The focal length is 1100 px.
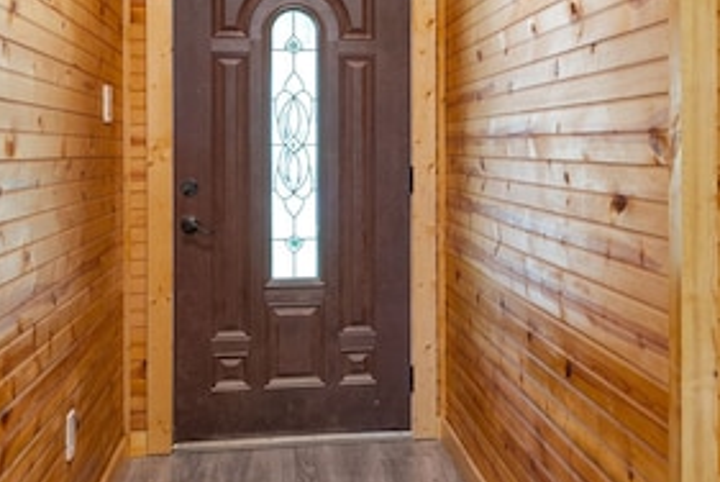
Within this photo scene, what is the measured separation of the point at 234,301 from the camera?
471 centimetres

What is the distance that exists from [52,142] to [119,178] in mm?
1346

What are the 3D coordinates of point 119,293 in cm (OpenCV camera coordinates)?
(-92, 20, 448)

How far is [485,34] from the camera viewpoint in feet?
12.2

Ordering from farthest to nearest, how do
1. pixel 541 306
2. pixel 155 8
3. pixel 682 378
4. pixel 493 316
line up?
pixel 155 8 > pixel 493 316 > pixel 541 306 > pixel 682 378

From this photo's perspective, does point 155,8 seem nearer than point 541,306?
No

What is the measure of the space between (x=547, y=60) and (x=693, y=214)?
109 cm

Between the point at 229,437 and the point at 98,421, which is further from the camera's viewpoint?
the point at 229,437

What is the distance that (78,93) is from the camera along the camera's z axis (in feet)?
11.4

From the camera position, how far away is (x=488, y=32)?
3.66m

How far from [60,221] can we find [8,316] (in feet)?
2.09

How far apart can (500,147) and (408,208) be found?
124cm

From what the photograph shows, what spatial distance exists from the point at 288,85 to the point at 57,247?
5.62 ft

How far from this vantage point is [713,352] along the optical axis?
1.85 meters

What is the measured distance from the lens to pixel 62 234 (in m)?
3.21

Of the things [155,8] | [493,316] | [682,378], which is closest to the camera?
[682,378]

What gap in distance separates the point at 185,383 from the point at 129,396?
0.72 feet

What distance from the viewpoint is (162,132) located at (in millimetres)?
4587

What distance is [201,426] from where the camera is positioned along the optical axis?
472 centimetres

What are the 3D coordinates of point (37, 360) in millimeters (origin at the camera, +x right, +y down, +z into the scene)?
(-783, 288, 2892)

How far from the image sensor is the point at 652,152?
78.6 inches

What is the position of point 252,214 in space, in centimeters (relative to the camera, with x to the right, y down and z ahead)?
(-43, -12, 467)
